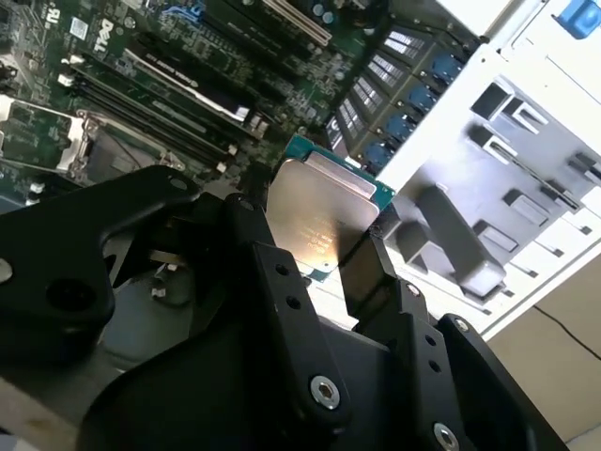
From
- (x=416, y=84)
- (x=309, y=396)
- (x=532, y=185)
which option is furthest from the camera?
(x=532, y=185)

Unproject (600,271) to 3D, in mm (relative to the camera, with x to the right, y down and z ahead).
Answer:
(1278, 196, 1561)

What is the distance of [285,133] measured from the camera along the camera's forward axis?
1.140 feet

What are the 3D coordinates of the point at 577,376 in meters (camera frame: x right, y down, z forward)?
(1.503, 0.820, 1.992)

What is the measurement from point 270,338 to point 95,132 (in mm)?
342

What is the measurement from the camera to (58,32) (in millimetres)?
299

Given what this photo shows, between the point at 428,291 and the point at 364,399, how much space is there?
0.447 m

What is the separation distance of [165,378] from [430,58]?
0.713ft

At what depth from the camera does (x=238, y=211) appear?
0.346 feet

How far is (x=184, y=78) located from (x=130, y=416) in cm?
24.4

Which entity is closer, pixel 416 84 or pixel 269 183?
pixel 269 183

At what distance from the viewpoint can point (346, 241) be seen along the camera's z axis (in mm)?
147

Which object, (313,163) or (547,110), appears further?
(547,110)

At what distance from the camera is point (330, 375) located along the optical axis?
6.6 centimetres

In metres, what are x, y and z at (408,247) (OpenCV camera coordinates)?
(0.121, 0.025, 0.415)

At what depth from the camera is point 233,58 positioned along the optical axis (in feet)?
1.021

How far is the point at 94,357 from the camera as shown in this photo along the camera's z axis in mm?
63

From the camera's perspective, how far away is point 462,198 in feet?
1.337

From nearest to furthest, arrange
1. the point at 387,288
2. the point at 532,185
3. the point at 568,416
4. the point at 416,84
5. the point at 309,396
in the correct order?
1. the point at 309,396
2. the point at 387,288
3. the point at 416,84
4. the point at 532,185
5. the point at 568,416

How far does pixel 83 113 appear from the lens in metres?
0.332

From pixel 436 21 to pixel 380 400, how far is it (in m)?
0.216

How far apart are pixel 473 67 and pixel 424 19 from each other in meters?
0.071

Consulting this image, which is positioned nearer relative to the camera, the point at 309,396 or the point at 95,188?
the point at 309,396
